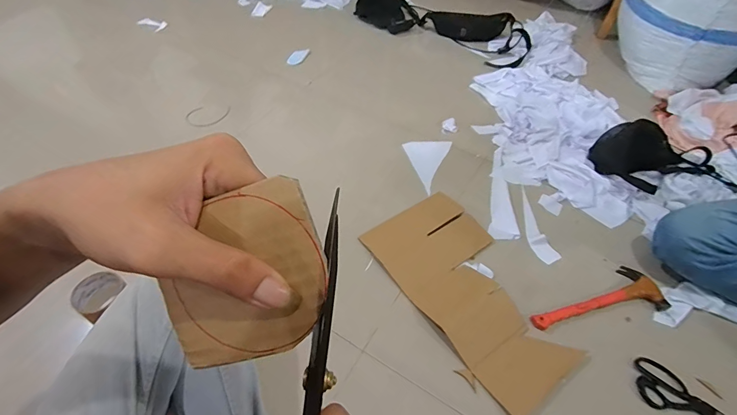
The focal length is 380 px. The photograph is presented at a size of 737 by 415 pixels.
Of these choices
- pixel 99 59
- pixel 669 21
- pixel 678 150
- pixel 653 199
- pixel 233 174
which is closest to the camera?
pixel 233 174

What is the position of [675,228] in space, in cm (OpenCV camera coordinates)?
(60.3, 4.2, 74.5)

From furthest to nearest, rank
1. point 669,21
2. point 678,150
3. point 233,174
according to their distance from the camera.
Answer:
point 669,21, point 678,150, point 233,174

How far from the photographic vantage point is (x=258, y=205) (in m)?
0.185

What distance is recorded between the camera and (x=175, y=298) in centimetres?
20.4

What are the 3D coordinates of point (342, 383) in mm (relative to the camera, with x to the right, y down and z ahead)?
(-43, 289, 626)

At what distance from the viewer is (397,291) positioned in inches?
29.53

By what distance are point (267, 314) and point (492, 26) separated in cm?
149.7

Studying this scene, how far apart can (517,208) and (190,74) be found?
1557 mm

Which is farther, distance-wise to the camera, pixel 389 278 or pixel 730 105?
pixel 730 105

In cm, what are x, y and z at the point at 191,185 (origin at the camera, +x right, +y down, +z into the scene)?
(-8.4, -1.0, 18.1)

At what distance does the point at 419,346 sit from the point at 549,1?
5.559ft

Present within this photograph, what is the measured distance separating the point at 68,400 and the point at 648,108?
161.3cm

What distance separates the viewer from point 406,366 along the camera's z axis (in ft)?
2.126

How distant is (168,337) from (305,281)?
17.14 inches

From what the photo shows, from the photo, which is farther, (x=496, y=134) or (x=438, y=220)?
(x=496, y=134)

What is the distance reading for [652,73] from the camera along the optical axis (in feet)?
4.170

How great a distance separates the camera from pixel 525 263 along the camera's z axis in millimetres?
817

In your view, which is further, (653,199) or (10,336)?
(653,199)

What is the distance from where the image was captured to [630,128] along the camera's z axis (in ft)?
3.041

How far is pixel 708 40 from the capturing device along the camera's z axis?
1.143m

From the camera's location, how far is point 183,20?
5.189ft

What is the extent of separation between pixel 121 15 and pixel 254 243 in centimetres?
202.0
